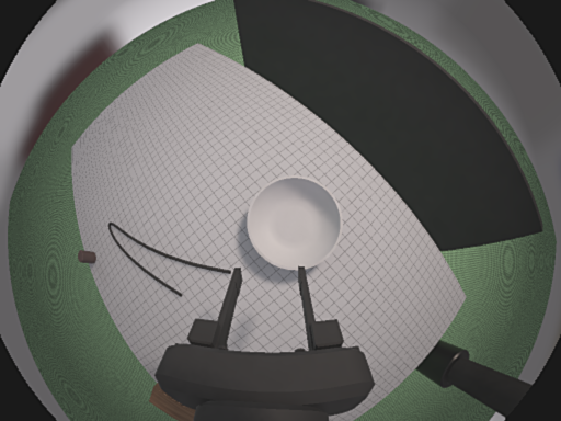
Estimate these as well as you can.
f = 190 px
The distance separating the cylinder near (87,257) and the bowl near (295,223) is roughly 0.381 meters.
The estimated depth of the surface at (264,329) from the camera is 0.218 meters.
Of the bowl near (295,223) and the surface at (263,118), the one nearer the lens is the bowl near (295,223).
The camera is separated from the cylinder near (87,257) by 0.212 meters.
